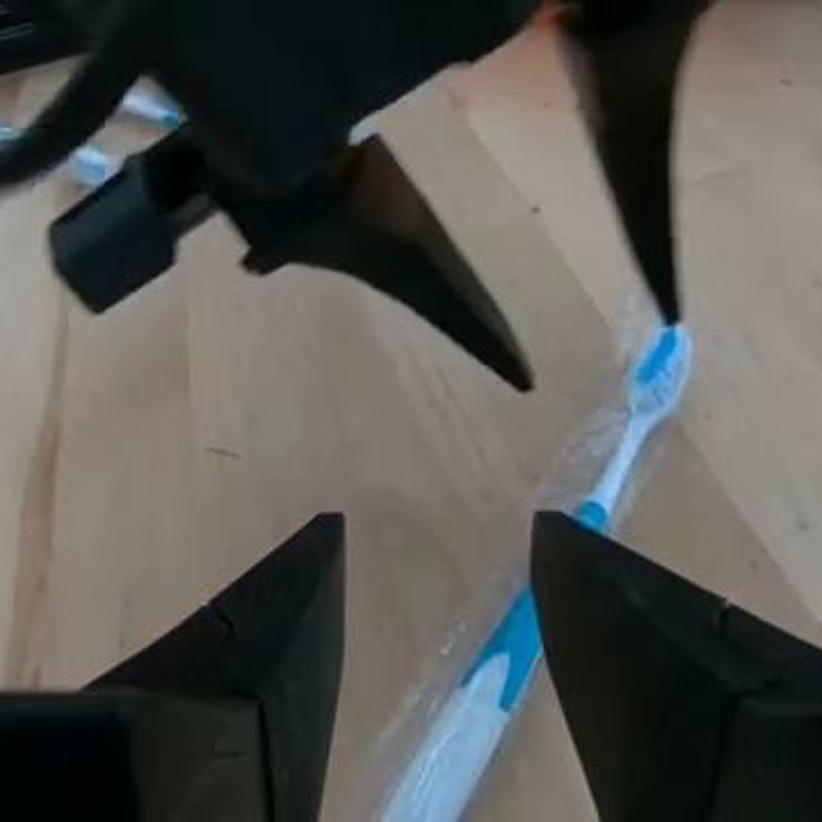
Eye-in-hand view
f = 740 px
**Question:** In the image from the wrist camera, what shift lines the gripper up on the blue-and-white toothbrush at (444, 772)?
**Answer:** right: 0.6cm, down: 7.0cm

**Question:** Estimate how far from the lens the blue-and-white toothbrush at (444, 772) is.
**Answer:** 15.5cm

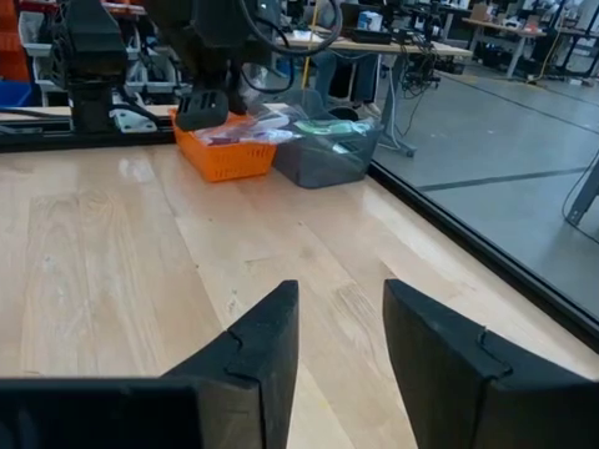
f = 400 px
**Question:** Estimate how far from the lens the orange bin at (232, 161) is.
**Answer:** 52.0cm

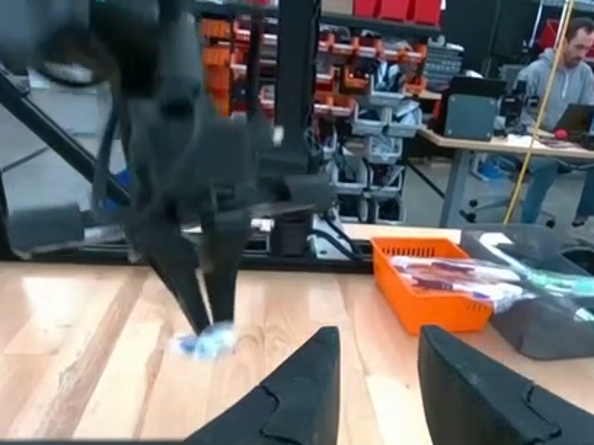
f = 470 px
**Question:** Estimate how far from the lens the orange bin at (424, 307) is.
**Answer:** 49.2cm

